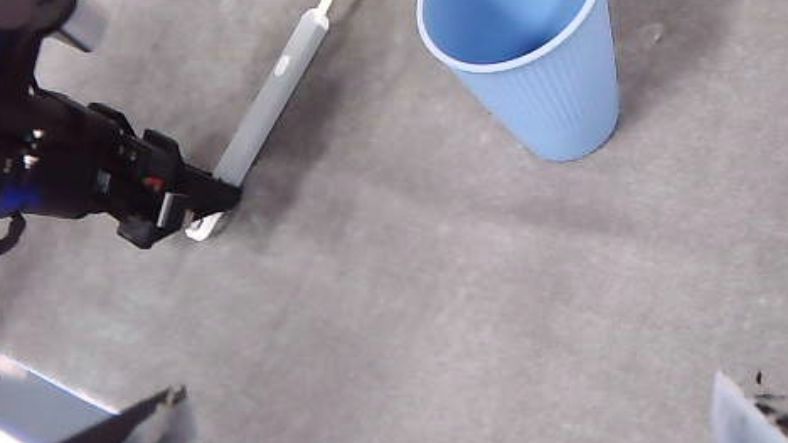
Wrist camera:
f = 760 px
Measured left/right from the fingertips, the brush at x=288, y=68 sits 11.0 cm to the left.
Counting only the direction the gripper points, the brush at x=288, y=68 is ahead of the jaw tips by 38.8 cm.
